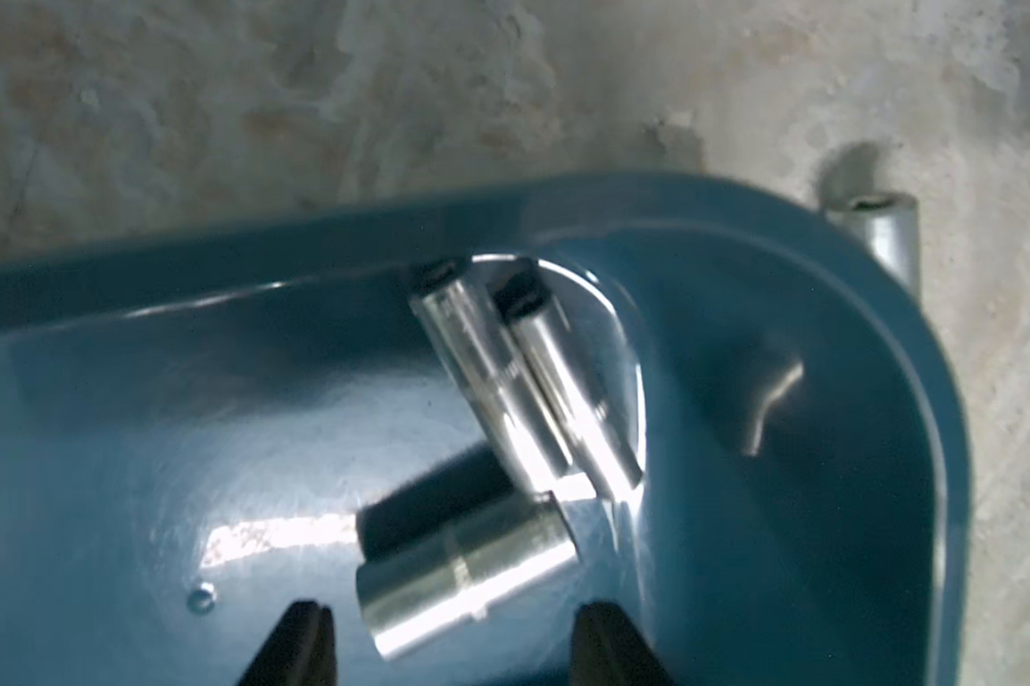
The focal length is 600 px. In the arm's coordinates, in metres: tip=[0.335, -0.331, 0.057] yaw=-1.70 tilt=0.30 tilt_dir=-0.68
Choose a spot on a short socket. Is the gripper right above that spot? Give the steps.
Short socket: pixel (465, 567)
Where the gripper would land: (424, 479)
Gap right in the picture ≈ 0.007 m
Gap up in the picture ≈ -0.013 m
Picture right, in the arm's axes = (cos(yaw), sin(yaw)) = (cos(-1.70), sin(-1.70)) = (-0.129, -0.992)
Picture up, in the arm's axes = (-sin(yaw), cos(yaw)) = (0.992, -0.129)
Move = gap right × picture right + gap up × picture up = 0.007 × (-0.129, -0.992) + (-0.013) × (0.992, -0.129) = (-0.014, -0.005) m
Goal = tip + move = (0.335, -0.331) + (-0.014, -0.005) = (0.321, -0.336) m
Length of the move = √((-0.014)² + (-0.005)²) = 0.015 m
Lined up (within 0.02 m)? 0.015 < 0.02, so yes
